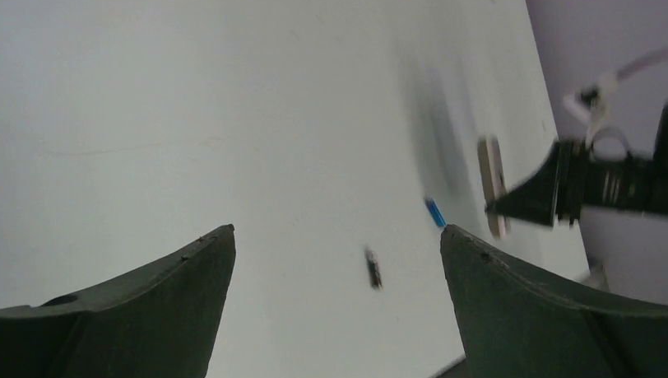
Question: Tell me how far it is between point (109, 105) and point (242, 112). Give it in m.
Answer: 0.111

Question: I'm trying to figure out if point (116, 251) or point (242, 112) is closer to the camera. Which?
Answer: point (116, 251)

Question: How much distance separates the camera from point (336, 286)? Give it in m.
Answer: 0.378

